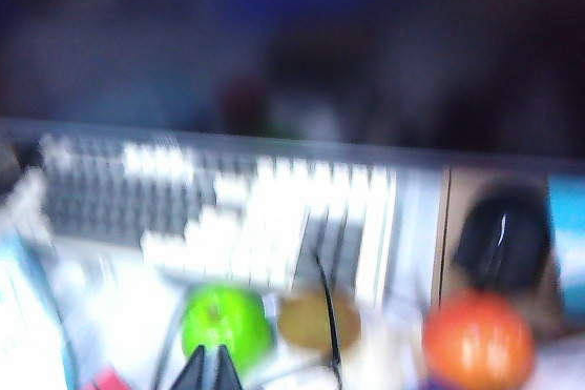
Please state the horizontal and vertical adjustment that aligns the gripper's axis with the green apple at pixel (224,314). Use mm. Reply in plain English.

The sideways and vertical offset from the gripper's axis to the green apple at pixel (224,314) is 21 millimetres left and 230 millimetres down.

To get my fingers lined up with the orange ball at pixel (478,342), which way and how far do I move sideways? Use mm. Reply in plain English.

Laterally, the orange ball at pixel (478,342) lies away from the gripper tips by 163 millimetres right.

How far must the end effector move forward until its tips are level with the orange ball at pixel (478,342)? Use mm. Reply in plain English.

Along the tool axis, the orange ball at pixel (478,342) sits beyond the tool tip by 163 millimetres.

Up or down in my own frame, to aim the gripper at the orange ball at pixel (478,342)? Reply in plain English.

To aim directly at the orange ball at pixel (478,342), the end effector must shift, in its own frame, down.

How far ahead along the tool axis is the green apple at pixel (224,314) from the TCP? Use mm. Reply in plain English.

The fingertips would draw level with the green apple at pixel (224,314) after a forward move of 206 millimetres.

